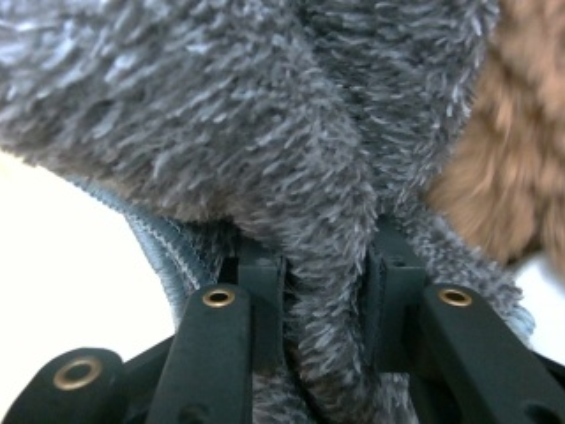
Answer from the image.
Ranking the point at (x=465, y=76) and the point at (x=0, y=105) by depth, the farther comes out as the point at (x=465, y=76).
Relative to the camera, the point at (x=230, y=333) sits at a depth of 6.0cm.
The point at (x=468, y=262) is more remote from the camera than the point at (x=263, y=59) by 3.9cm.
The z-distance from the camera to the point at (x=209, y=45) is 6.1cm.
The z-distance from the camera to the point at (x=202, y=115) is 6.4cm.
